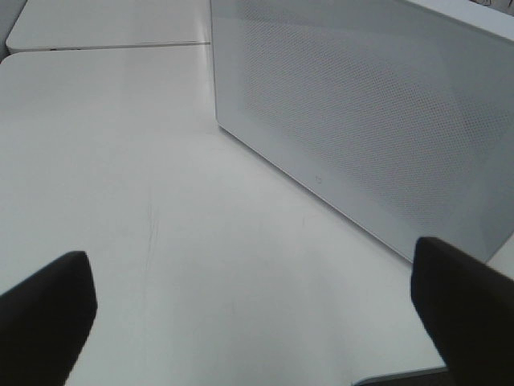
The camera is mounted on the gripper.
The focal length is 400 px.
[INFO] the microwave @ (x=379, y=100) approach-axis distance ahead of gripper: 216 millimetres
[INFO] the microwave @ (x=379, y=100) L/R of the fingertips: right
